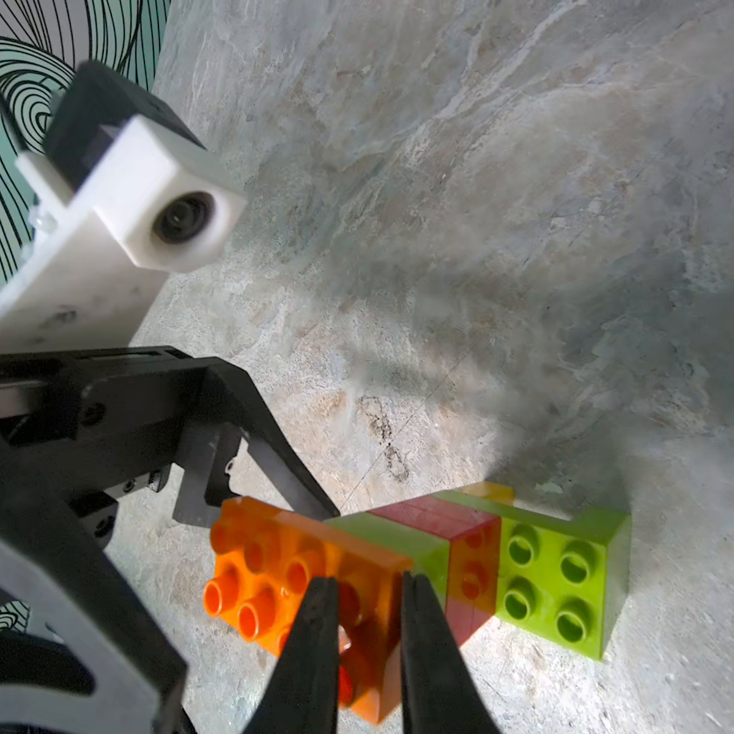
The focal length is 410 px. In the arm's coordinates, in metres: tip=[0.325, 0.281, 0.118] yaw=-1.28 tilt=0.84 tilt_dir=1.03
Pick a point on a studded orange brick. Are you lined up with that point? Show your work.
Studded orange brick: pixel (272, 572)
Going straight down, the gripper lands at: (364, 598)
Error right in the image ≈ -0.027 m
Error up in the image ≈ 0.001 m
Image right, in the arm's axes = (cos(yaw), sin(yaw)) = (cos(-1.28), sin(-1.28)) = (0.287, -0.958)
Image up, in the arm's axes = (-sin(yaw), cos(yaw)) = (0.958, 0.287)
Move = error right × image right + error up × image up = -0.027 × (0.287, -0.958) + 0.001 × (0.958, 0.287) = (-0.007, 0.026) m
Target = tip + move = (0.325, 0.281) + (-0.007, 0.026) = (0.318, 0.307) m
Distance to move = √((-0.007)² + 0.026²) = 0.027 m
Lined up (within 0.02 m)? 0.027 ≥ 0.02, so no
